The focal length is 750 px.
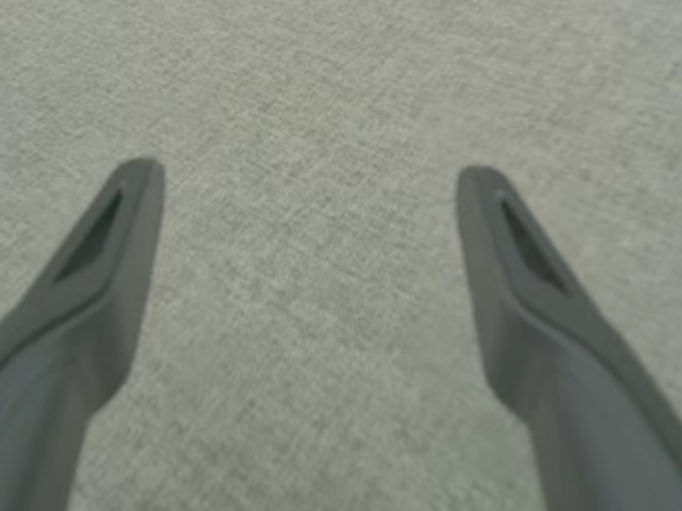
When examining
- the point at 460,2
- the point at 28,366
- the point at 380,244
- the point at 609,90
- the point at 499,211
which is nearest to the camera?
the point at 28,366

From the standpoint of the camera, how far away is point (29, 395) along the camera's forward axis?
0.073 meters

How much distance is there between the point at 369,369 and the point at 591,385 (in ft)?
0.205

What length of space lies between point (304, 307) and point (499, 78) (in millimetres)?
87

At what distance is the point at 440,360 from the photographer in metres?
0.137

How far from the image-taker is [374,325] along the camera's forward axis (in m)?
0.143

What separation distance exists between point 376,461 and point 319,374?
1.9 centimetres

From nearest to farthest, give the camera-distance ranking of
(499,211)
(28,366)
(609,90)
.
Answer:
1. (28,366)
2. (499,211)
3. (609,90)

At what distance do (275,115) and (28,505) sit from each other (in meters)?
0.138

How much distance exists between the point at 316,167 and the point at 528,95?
5.8 centimetres

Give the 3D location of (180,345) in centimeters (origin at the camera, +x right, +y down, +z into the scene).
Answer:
(-3.1, 1.7, 14.5)

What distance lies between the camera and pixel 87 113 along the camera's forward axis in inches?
7.87

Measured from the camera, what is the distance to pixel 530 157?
17.0cm

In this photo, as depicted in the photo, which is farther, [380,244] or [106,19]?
[106,19]

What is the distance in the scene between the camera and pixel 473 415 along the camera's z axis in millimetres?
129

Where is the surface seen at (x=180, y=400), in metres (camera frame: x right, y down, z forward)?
(-0.029, 0.025, 0.137)

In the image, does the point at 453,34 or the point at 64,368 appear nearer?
the point at 64,368

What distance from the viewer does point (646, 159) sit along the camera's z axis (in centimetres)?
16.7

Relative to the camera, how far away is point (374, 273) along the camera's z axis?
5.96 inches

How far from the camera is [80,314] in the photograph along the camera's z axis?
8.1 centimetres

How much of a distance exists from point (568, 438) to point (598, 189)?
0.316 feet

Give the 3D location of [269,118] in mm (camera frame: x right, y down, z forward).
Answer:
(-19, -36, 191)

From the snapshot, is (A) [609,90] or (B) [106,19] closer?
(A) [609,90]
